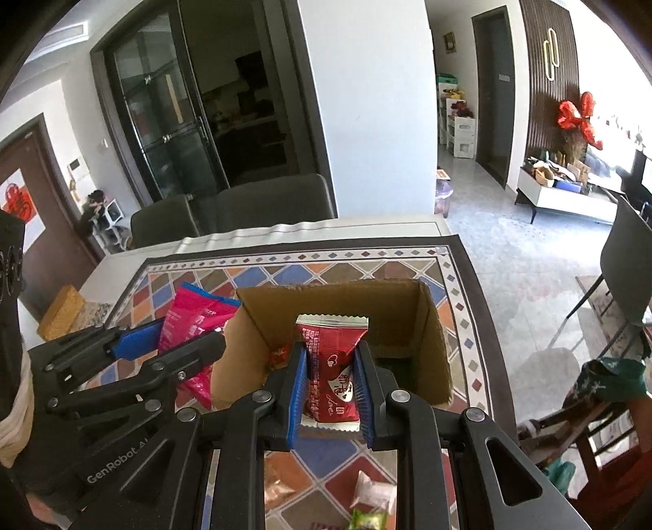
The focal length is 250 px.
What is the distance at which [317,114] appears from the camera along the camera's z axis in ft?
3.500

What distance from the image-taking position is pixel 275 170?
9.456 feet

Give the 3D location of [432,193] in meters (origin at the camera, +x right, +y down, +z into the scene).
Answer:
(0.608, -0.517, 1.326)

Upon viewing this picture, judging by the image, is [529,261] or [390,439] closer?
[390,439]

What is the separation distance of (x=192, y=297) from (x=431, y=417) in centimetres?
14.7

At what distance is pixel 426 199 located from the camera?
4.474 ft

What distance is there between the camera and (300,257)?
1.876 ft

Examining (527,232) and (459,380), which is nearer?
(459,380)

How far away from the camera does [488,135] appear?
2303 millimetres

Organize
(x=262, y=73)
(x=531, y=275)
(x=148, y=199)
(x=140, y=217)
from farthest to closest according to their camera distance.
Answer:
(x=262, y=73) > (x=148, y=199) > (x=531, y=275) > (x=140, y=217)

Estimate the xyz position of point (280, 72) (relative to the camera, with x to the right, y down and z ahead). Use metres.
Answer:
(-0.278, -1.185, 1.046)

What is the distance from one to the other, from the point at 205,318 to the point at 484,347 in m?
0.388

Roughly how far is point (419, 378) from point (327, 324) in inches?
9.58

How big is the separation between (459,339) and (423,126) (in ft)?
3.802

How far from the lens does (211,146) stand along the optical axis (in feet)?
4.313

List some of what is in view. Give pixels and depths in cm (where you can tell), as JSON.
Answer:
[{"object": "red snack packet", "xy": [331, 367], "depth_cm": 11.2}, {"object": "green wrapper", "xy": [369, 521]}, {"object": "pale pink wrapped sweet", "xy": [373, 493], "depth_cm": 20.8}, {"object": "small red wrapper", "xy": [278, 354], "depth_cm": 37.2}]

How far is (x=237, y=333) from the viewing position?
0.972 feet

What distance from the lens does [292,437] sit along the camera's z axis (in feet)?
0.211
